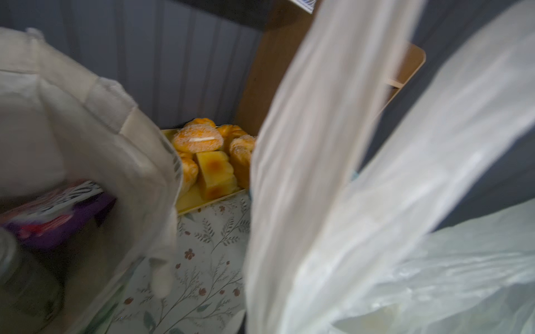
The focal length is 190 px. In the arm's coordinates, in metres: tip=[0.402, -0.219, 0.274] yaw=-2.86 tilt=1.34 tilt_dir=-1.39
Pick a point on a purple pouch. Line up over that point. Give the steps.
Purple pouch: at (77, 197)
Where the gripper would land: below the image
Error right in the image ≈ -0.169 m
Error up in the image ≈ 0.099 m
Image right, in the arm's axes = (cos(yaw), sin(yaw)) = (cos(-2.86), sin(-2.86)) = (-0.961, -0.278)
Image up, in the arm's axes = (-sin(yaw), cos(yaw)) = (0.278, -0.961)
Move = error right × image right + error up × image up = -0.169 × (-0.961, -0.278) + 0.099 × (0.278, -0.961) = (0.190, -0.048) m
Goal = tip + move = (0.402, -0.219) + (0.190, -0.048) = (0.592, -0.267) m
Distance to move = √(0.190² + (-0.048)²) = 0.196 m
Lined up before the move (within 0.02 m)? 0.196 ≥ 0.02, so no
